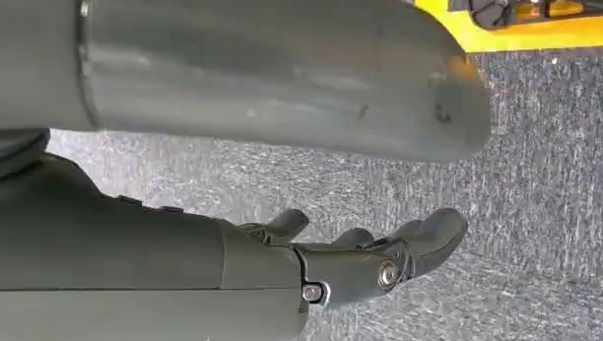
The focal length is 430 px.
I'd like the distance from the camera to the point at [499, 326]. Looks like 0.678 m.
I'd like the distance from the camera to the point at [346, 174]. Looks like 0.892 m.
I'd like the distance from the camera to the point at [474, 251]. Looks like 0.696 m.
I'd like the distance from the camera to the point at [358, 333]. Looks like 0.932 m.
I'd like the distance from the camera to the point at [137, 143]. Looks like 1.630 m.
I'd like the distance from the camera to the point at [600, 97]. Looks like 0.527 m.
